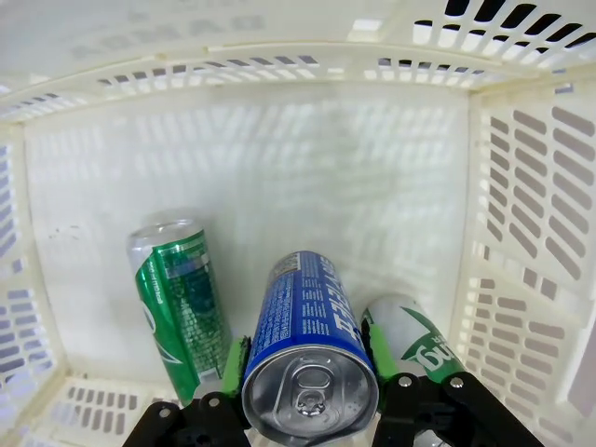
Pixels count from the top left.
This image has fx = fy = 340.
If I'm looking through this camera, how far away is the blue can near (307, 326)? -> About 11.1 cm.
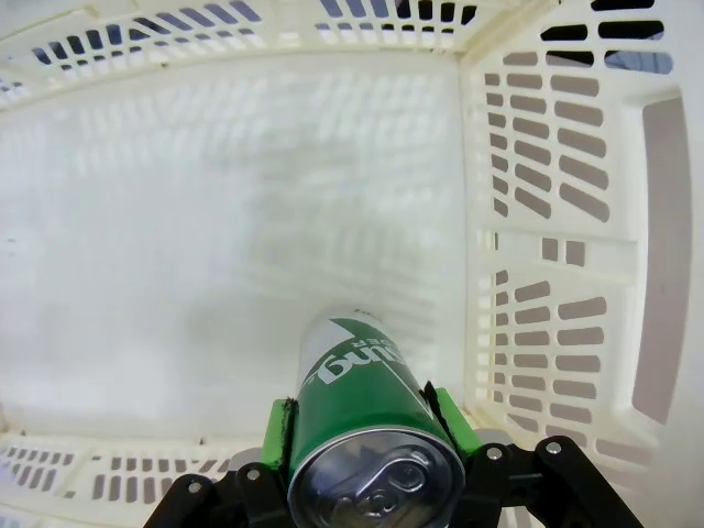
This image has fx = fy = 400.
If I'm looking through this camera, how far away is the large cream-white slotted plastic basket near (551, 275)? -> About 16.2 cm.
